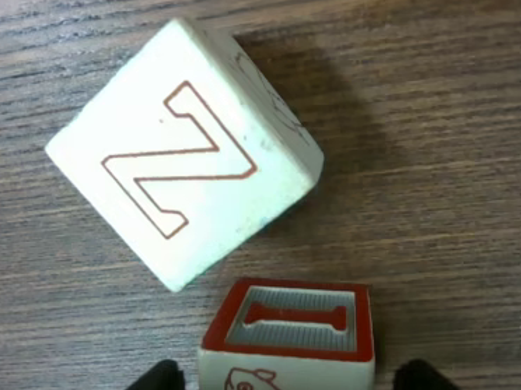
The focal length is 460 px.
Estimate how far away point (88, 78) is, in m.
0.09
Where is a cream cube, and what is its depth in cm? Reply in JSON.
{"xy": [188, 154], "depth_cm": 6.5}
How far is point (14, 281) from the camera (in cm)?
11.1
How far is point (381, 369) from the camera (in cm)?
10.7
